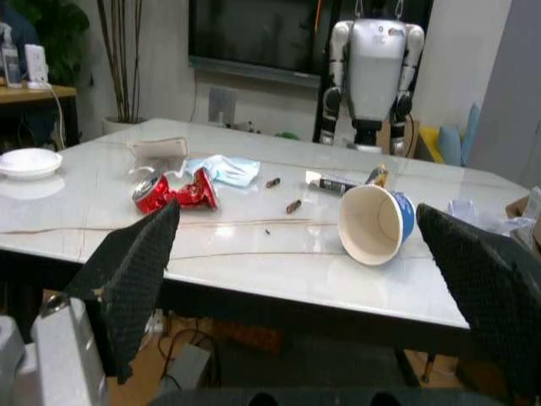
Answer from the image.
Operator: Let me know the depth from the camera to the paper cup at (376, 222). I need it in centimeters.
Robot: 38.2 centimeters, roughly.
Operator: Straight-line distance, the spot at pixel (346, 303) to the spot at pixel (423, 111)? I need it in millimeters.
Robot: 2653 millimeters or so.
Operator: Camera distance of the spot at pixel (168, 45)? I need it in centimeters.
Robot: Maybe 250.0 centimeters.
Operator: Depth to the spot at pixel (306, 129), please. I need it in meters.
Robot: Roughly 2.647 meters.
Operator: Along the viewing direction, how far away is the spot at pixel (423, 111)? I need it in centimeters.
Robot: Close to 249.4 centimeters.
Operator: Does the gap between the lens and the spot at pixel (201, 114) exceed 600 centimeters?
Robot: No
